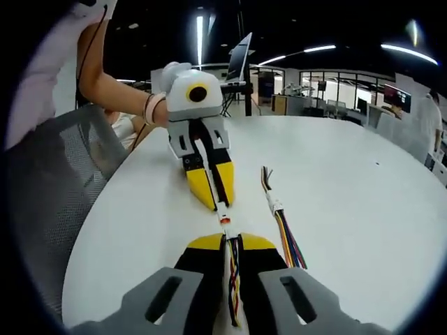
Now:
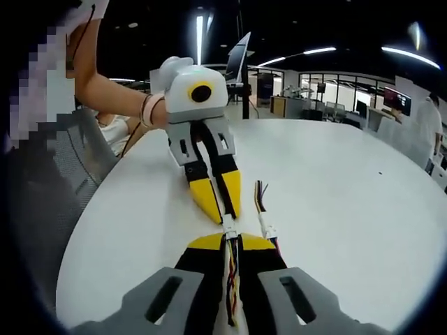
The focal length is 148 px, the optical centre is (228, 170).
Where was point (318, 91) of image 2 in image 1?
[319, 89]
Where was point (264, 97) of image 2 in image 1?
[265, 95]
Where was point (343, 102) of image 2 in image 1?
[344, 99]
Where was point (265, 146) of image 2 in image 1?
[267, 139]
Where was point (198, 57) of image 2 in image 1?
[199, 57]
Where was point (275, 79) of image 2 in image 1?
[276, 77]
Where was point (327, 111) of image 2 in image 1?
[328, 109]
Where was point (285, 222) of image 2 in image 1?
[288, 200]
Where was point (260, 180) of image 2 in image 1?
[265, 166]
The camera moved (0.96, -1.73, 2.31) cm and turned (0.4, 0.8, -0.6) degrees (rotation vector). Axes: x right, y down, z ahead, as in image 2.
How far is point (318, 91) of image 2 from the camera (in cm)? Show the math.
Same point in image 1: (319, 89)
Lens distortion: too large to triangulate
Depth by eye ≈ 346.1 cm
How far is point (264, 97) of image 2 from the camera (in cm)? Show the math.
Same point in image 1: (265, 95)
Lens distortion: too large to triangulate
Depth by eye ≈ 531.7 cm
